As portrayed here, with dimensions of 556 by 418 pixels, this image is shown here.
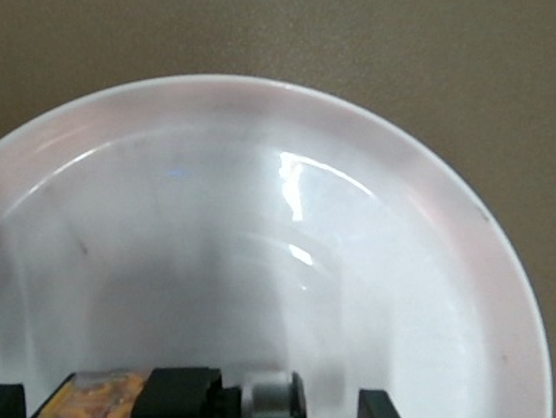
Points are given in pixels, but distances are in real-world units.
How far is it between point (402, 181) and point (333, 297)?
3.9 cm

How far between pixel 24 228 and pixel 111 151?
0.032 meters

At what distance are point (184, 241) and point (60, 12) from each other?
0.072 metres

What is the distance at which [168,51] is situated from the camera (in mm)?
155

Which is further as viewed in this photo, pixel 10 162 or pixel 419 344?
pixel 419 344

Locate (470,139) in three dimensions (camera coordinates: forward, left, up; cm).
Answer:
(17.0, -5.6, 2.1)

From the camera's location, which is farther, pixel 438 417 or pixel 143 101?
pixel 438 417

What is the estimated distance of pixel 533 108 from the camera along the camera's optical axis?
17.2cm

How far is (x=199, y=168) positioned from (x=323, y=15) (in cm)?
5.6

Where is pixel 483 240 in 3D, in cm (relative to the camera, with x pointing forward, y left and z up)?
(15.6, -5.5, -0.8)

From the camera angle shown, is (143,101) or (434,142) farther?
(434,142)

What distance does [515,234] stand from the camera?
175 millimetres

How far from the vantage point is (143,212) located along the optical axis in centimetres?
15.6

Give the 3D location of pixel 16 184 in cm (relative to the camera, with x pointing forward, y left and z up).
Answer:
(14.5, 6.9, 0.6)

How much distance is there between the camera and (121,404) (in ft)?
0.458

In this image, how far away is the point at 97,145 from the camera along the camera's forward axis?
0.485ft

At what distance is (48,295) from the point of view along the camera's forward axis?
0.508ft

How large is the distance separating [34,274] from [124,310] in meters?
0.027

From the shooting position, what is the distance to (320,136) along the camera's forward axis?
15.3cm

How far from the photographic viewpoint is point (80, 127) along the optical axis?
14.2 centimetres

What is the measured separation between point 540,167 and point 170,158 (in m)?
0.110
